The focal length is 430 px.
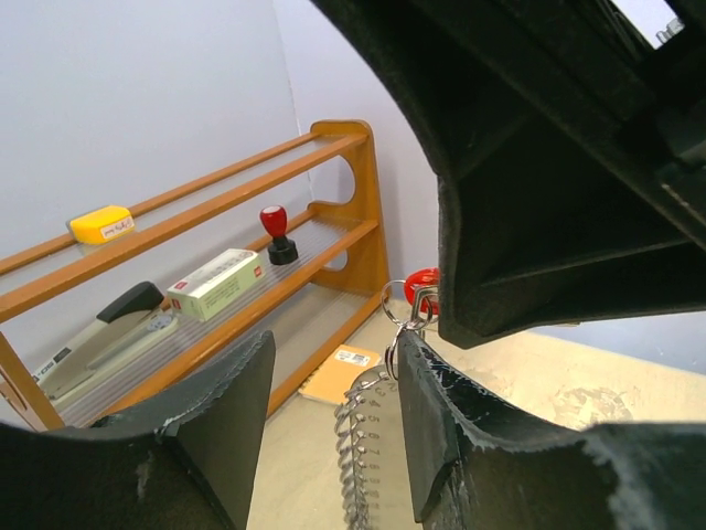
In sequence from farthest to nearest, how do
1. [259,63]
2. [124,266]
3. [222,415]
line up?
[259,63] > [124,266] > [222,415]

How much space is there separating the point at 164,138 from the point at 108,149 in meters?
0.076

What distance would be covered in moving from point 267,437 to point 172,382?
162mm

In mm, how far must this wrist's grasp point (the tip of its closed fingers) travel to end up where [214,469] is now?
70

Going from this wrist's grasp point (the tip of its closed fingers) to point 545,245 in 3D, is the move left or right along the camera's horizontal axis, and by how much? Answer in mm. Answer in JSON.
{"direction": "right", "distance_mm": 48}

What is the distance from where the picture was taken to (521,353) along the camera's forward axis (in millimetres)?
599

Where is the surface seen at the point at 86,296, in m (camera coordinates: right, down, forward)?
(-0.320, 0.032, 0.500)

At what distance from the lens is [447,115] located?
0.062m

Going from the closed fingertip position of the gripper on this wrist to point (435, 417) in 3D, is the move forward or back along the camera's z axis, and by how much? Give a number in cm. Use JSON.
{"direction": "back", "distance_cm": 6.6}

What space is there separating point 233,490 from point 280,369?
0.556 metres

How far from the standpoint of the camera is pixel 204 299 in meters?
0.490

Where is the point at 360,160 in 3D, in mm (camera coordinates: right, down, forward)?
(2, -159, 630)

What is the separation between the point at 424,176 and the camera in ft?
2.215

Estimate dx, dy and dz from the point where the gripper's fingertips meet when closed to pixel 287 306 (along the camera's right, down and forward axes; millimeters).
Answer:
(-122, 44, 635)

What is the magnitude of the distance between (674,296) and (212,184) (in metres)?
0.497

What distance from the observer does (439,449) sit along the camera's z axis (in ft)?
0.258

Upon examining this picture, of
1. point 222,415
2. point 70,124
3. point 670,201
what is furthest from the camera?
point 70,124

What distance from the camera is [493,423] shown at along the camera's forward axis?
0.072 meters

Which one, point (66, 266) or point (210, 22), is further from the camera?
point (210, 22)

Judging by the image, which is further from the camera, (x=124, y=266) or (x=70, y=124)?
(x=124, y=266)

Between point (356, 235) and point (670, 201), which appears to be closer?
point (670, 201)

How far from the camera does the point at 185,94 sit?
585 mm

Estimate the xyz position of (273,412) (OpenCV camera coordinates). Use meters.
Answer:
(-0.112, 0.188, 0.561)

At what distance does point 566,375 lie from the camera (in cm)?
55.1

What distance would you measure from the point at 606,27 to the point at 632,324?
647mm

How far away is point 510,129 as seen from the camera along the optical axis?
62mm
